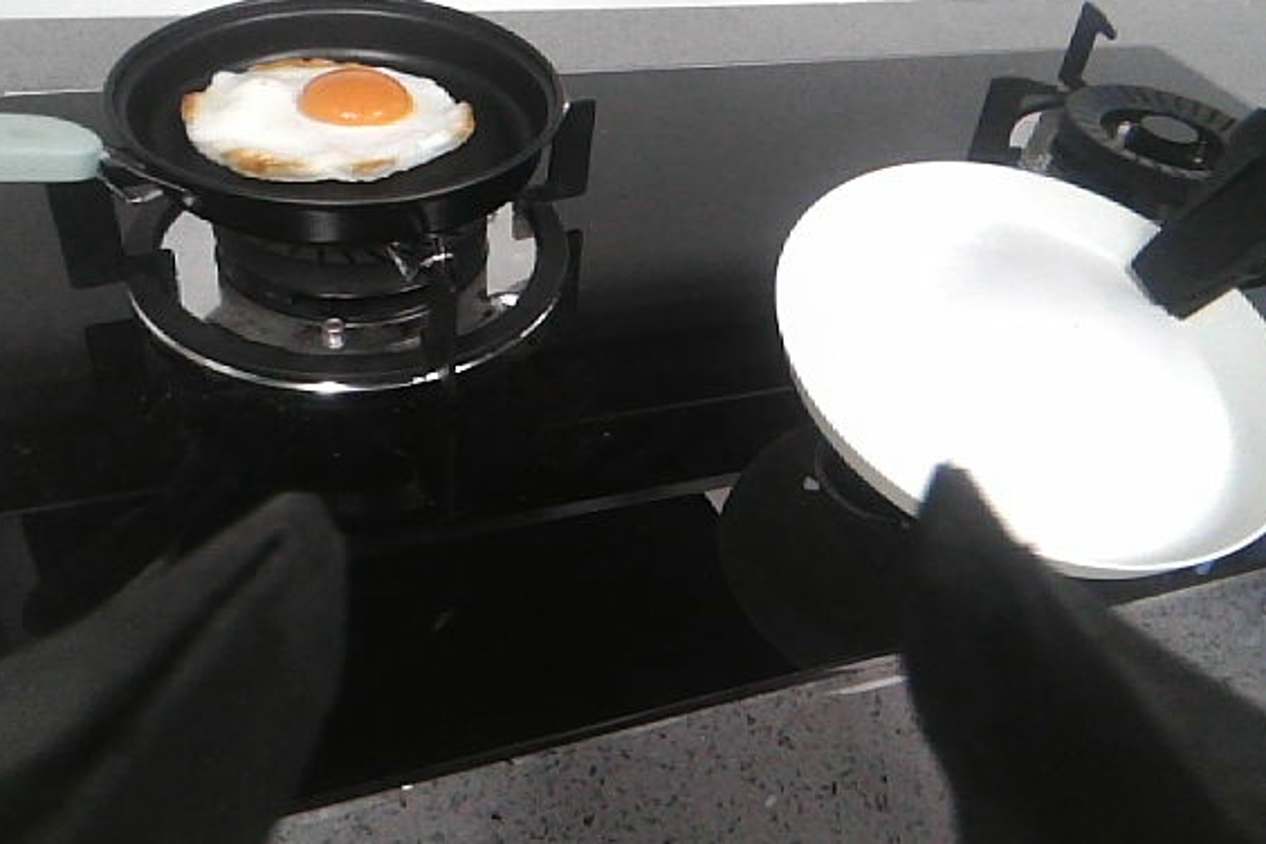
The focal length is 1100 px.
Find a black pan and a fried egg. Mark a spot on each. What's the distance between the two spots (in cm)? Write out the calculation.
Black pan: at (508, 93), depth ≈ 45.2 cm
Fried egg: at (331, 113), depth ≈ 42.2 cm
Difference across the image ≈ 6.5 cm
Depth difference = 45.2 - 42.2 = 3.0 cm
Distance = sqrt(difference across the image^2 + depth difference^2) = sqrt(6.5^2 + 3.0^2) = 7.2 cm
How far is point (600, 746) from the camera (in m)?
0.314
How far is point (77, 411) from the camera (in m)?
0.385
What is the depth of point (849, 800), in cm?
31.1
